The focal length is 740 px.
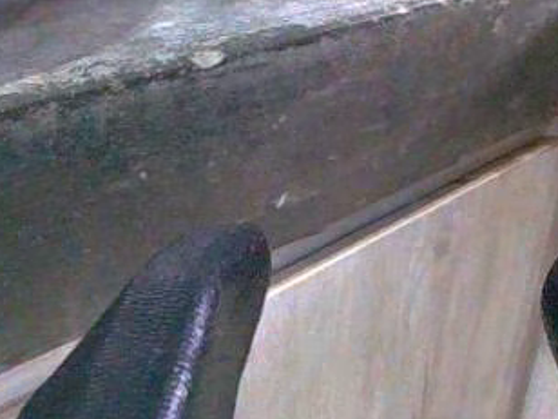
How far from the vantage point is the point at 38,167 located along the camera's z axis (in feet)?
0.623

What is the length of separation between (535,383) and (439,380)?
13.2cm

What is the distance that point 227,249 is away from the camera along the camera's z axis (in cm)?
9.1

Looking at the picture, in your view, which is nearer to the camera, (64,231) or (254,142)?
(64,231)

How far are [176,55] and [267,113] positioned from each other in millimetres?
37

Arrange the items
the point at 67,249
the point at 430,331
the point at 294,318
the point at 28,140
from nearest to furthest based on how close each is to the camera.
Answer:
1. the point at 28,140
2. the point at 67,249
3. the point at 294,318
4. the point at 430,331

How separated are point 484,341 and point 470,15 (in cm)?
21.9

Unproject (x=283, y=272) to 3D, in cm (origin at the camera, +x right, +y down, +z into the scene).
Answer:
(0.2, 2.4, 27.9)

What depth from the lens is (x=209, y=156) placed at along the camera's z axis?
8.88 inches

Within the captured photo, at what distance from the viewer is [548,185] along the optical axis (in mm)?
391

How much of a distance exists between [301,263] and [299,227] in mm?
19

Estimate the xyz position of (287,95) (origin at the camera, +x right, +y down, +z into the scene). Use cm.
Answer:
(0.3, -3.6, 23.5)

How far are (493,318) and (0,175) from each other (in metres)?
0.315

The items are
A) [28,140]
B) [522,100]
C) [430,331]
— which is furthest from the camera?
[430,331]

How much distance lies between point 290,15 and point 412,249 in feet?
0.435

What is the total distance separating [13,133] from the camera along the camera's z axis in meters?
0.181

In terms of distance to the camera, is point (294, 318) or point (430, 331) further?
point (430, 331)

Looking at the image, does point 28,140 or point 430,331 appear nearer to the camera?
point 28,140

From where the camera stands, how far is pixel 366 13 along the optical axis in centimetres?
24.8

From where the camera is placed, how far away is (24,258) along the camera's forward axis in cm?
20.0

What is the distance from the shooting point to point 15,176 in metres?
0.187

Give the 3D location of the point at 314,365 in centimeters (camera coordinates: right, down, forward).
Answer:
(1.5, 6.7, 31.9)

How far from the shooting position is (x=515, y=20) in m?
0.301
